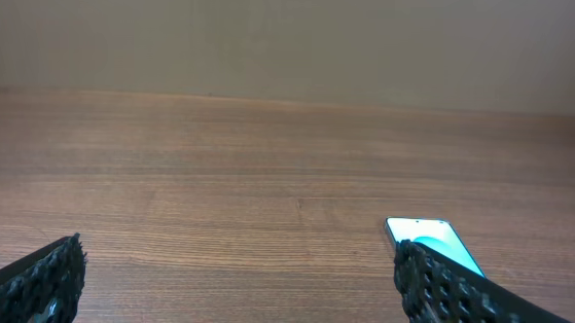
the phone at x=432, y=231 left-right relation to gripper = right
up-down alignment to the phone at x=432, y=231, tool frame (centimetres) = down by 17
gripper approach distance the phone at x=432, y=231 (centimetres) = 20
